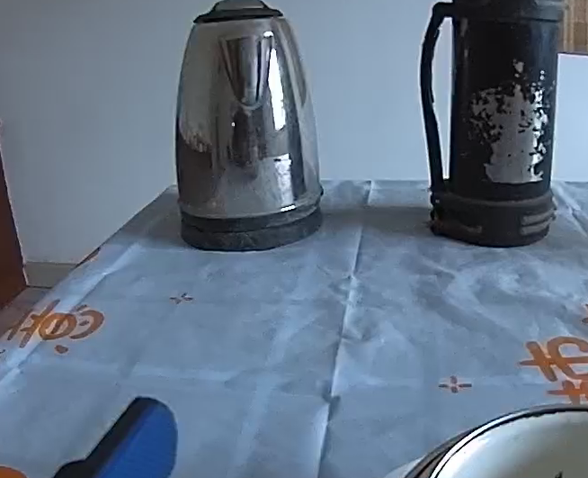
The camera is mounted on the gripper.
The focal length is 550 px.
Q1. Please compute the straight-line distance between point (75,274) and point (114,346). Answer in cm. Answer in a sentence.
A1. Going straight from point (75,274) to point (114,346) covers 15.8 centimetres.

Q2. Please identify which of point (63,209) and point (459,175) is nearest the camera. Answer in a sentence.
A2. Checking point (63,209) against point (459,175), the one with less depth is point (459,175).

Q3. how far between point (459,175) and point (142,48)
Answer in cm. Tell me briefly.
A3. Straight-line distance, point (459,175) to point (142,48): 165.1 centimetres.

Q4. How far from the camera would you say point (75,274) is in cm? Answer in a sentence.
A4. The camera is separated from point (75,274) by 52.7 centimetres.

Q5. Depth of point (136,130) minus depth of point (381,406) in cm? Answer in a sentence.
A5. The difference in camera distance, point (136,130) minus point (381,406), is 167.4 centimetres.

Q6. How far away does point (114,346) sit from the point where this was shot in cm? Answer in a sentence.
A6. Point (114,346) appears at a camera distance of 40.2 centimetres.

